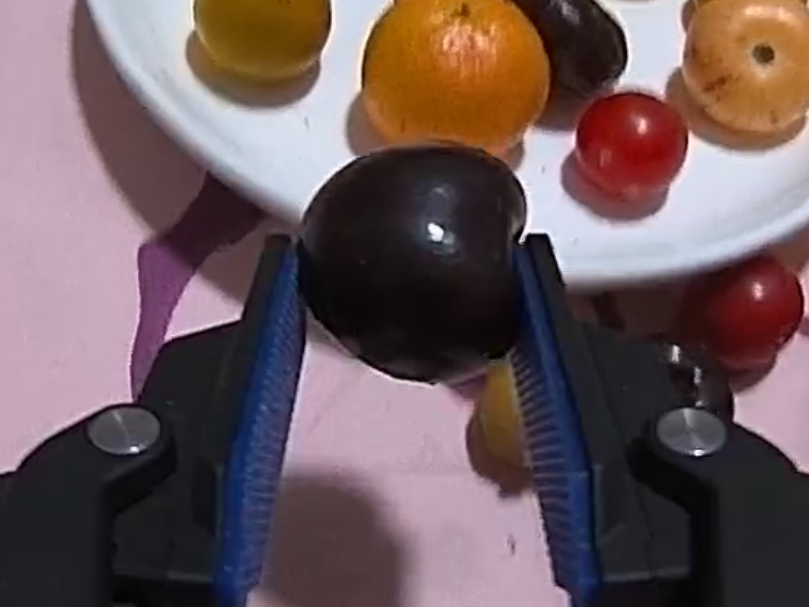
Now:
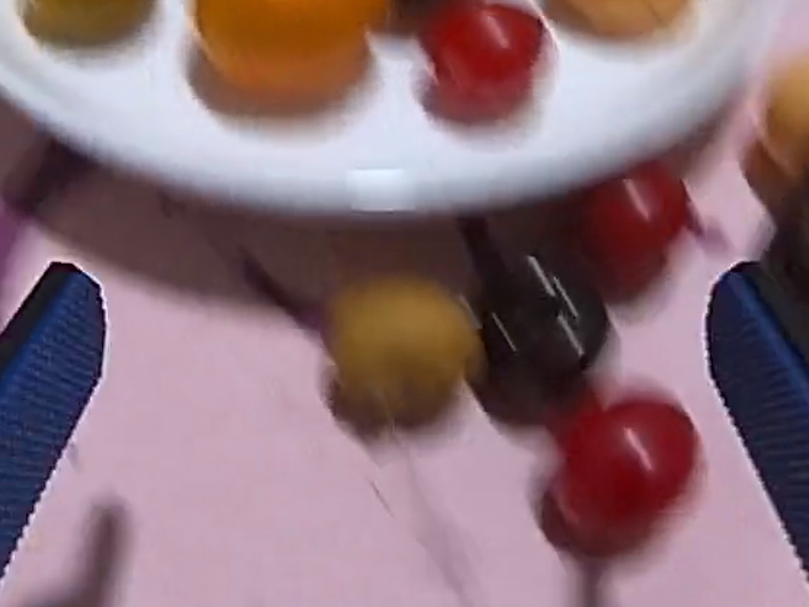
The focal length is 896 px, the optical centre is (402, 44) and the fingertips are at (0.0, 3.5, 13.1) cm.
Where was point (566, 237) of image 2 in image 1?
[689, 320]
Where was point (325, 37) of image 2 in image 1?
[491, 112]
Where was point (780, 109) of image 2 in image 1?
out of view
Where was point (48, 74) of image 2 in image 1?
[216, 119]
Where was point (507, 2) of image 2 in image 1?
[650, 94]
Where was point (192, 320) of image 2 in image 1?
[351, 367]
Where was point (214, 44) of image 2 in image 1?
[380, 107]
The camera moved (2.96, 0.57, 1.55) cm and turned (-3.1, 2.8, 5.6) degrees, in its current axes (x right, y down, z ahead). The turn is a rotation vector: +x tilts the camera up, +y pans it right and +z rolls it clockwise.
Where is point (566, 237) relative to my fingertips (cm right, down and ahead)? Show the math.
In image 1: (689, 320)
Lens distortion: too large to triangulate
Depth by eye ≈ 19.3 cm
Right of the camera ≈ 3.6 cm
Down from the camera ≈ 4.3 cm
From the fingertips = (right, down, depth) − fingertips = (3.6, 4.3, 19.3) − (0.0, 3.5, 13.1) = (3.6, 0.8, 6.2) cm
Between the fingers? no
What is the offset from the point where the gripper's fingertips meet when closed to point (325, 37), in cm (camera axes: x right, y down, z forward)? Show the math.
In image 1: (491, 112)
Lens distortion: small
With the camera's turn undone = (491, 112) rotated by (3.1, -2.8, -5.6) degrees = (451, 56)
Disparity in x = 451 − 325 = 126 px
Pixels from centre = 451 − 402 = 49 px
Depth = (focal length × move right − pixels from centre × move ahead) / disparity = (896 × 2.96 − 49 × 1.55) / 126 = (2652.16 − 75.95) / 126 = 2576.21 / 126 = 20.4 cm
Right of the camera = (x − centre x) × depth / focal length = (325 − 402) × 20.4 / 896 = -1.8 cm
Down from the camera = (y − centre y) × depth / focal length = (37 − 44) × 20.4 / 896 = -0.2 cm
From the fingertips = (right, down, depth) − fingertips = (-1.8, -0.2, 20.4) − (0.0, 3.5, 13.1) = (-1.8, -3.7, 7.3) cm
Between the fingers? no
